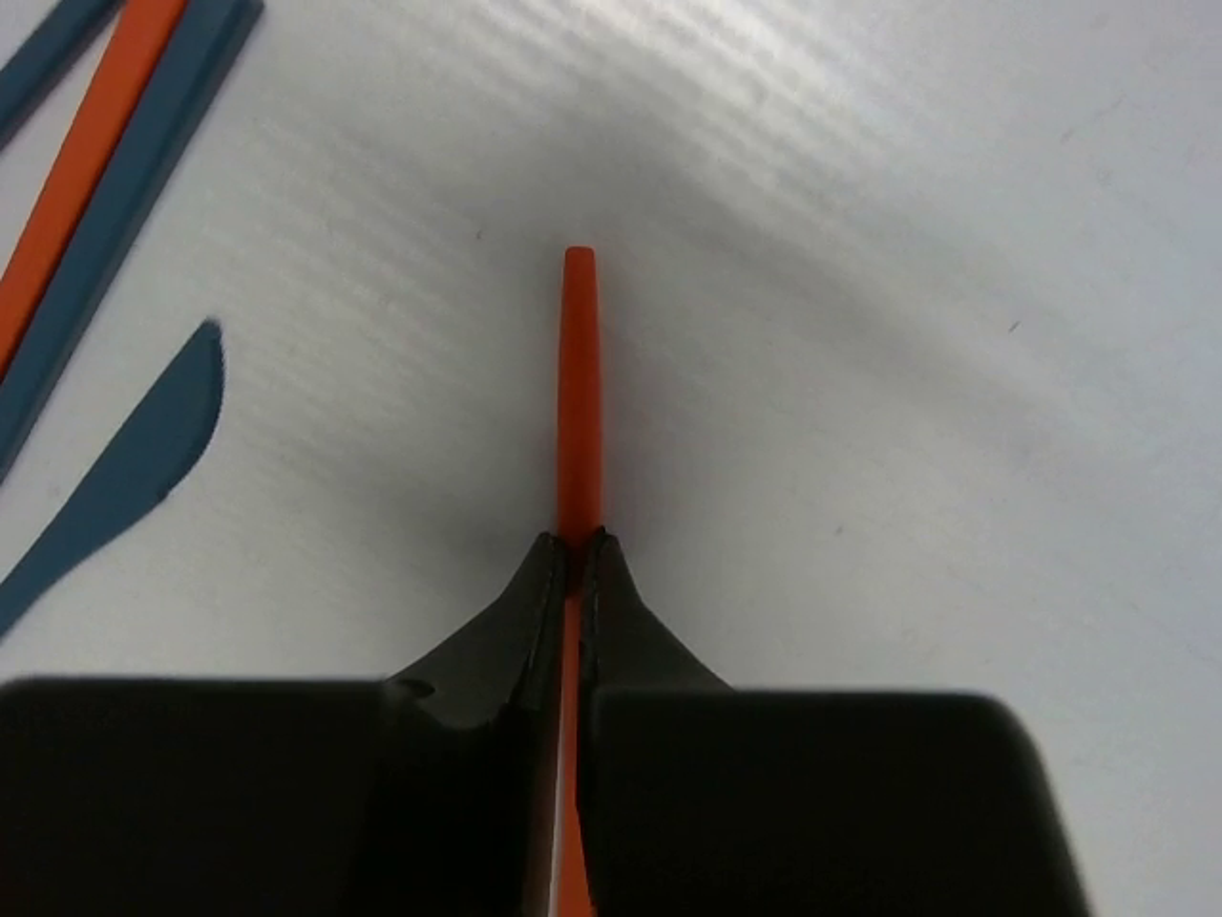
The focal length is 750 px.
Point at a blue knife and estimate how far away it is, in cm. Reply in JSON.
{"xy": [125, 478], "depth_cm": 14.3}
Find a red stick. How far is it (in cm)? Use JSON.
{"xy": [577, 363], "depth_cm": 13.2}
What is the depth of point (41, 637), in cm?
15.9
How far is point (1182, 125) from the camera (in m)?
0.119
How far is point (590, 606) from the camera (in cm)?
10.7
